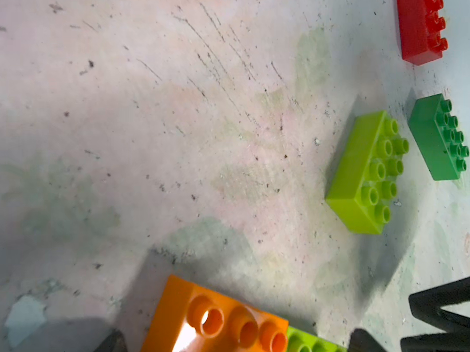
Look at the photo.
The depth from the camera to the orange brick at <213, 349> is 96 mm.
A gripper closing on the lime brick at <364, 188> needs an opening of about 36 mm.
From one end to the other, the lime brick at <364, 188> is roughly 66 mm.
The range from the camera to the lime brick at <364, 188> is 157 mm.
